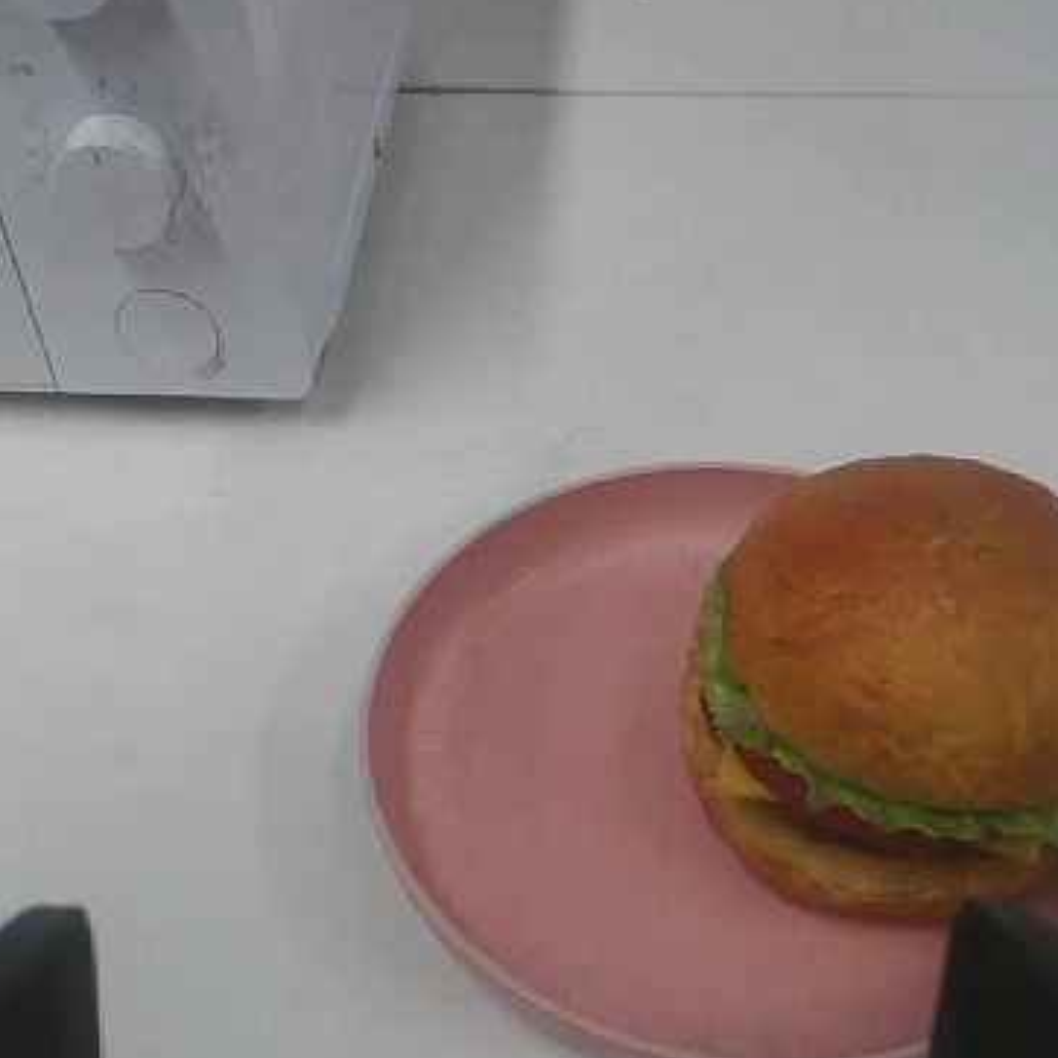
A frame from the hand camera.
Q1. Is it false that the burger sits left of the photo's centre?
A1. yes

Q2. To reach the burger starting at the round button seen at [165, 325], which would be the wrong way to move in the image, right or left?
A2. left

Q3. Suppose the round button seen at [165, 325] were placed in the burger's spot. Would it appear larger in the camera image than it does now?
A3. yes

